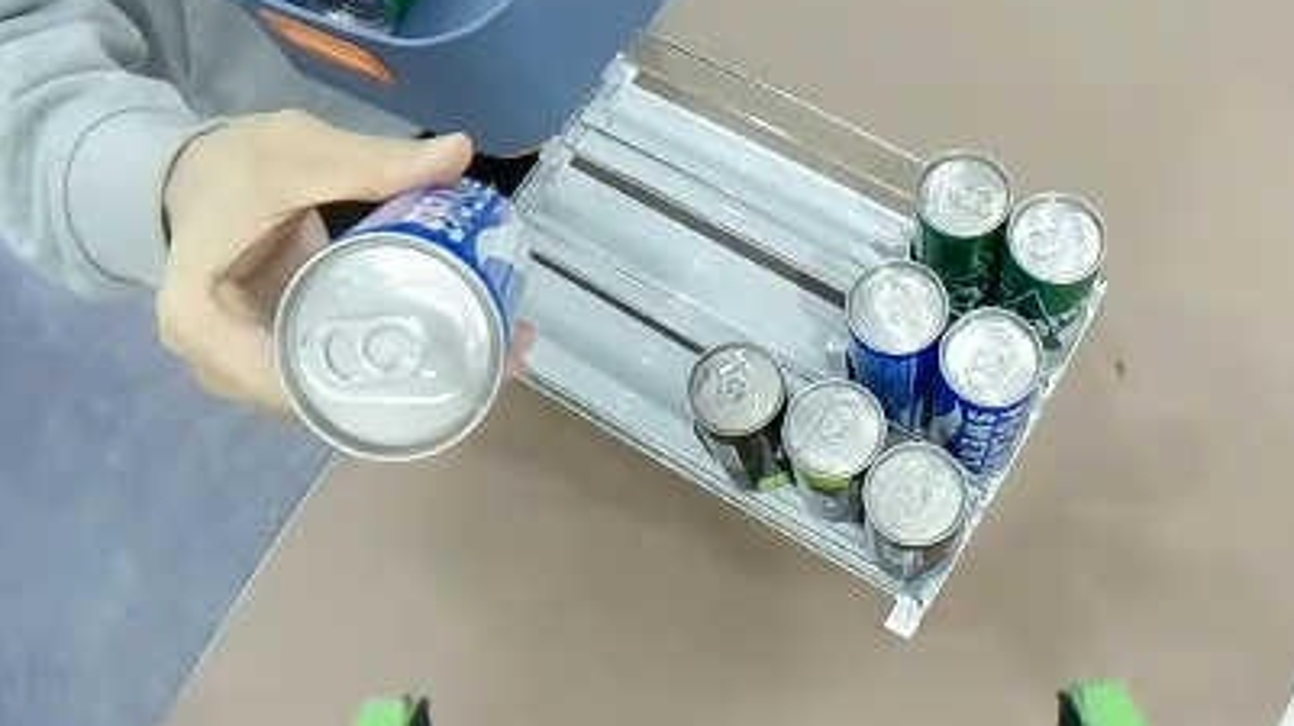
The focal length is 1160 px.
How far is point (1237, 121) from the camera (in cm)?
74.9
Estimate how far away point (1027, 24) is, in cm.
79.3
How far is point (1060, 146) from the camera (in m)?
0.755
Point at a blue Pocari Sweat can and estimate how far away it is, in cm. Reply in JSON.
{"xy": [898, 301], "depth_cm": 57.6}
